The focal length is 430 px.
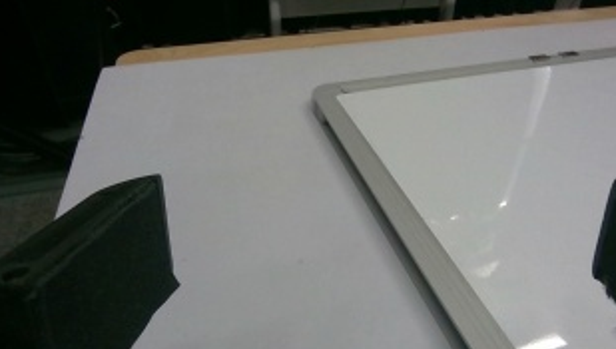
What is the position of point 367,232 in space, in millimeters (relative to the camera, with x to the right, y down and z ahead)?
(32, 31, 228)

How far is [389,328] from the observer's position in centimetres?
18.2

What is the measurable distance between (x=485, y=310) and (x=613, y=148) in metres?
0.175

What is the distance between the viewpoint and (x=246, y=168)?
11.05 inches

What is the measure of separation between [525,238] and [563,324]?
0.049 metres

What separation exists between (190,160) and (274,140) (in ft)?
0.189

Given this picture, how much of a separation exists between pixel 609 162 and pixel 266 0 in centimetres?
167.3

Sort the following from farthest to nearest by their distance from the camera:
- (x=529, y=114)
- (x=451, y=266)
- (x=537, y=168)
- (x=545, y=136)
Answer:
(x=529, y=114)
(x=545, y=136)
(x=537, y=168)
(x=451, y=266)

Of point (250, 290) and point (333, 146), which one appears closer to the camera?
point (250, 290)

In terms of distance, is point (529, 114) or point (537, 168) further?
point (529, 114)

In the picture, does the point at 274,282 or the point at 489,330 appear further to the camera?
the point at 274,282

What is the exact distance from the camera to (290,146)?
0.299 metres

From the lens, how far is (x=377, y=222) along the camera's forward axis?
0.234 meters

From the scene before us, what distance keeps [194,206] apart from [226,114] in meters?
0.108

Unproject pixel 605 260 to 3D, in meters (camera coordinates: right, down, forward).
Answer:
(0.060, 0.017, 0.083)

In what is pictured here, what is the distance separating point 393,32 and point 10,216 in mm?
1298

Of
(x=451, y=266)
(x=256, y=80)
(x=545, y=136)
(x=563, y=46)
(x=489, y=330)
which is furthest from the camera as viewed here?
(x=563, y=46)

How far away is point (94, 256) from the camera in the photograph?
6.8cm

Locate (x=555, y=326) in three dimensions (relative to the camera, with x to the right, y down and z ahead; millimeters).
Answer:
(103, 63, 172)

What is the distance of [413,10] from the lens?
1875 millimetres

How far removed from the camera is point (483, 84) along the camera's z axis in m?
0.345

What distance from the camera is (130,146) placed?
1.011 ft

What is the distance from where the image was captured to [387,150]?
0.276m
